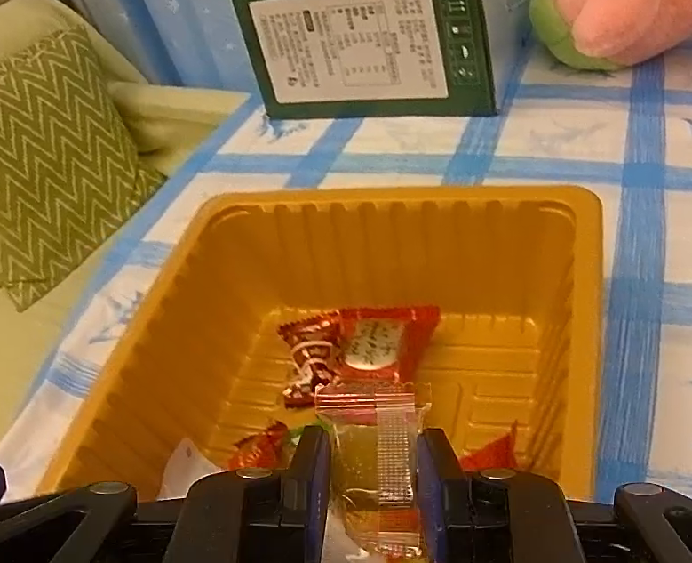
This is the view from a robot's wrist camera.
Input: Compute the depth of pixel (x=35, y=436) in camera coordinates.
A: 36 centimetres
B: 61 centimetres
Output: A: 36 centimetres
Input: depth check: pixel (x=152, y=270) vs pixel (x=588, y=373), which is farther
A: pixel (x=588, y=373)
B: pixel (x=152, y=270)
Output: B: pixel (x=152, y=270)
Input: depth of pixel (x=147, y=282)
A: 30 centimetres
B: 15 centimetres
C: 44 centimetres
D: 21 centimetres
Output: C: 44 centimetres
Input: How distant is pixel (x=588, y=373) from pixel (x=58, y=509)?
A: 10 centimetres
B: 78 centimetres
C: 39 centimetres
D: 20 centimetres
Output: D: 20 centimetres
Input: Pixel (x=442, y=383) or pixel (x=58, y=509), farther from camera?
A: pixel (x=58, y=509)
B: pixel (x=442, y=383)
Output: B: pixel (x=442, y=383)
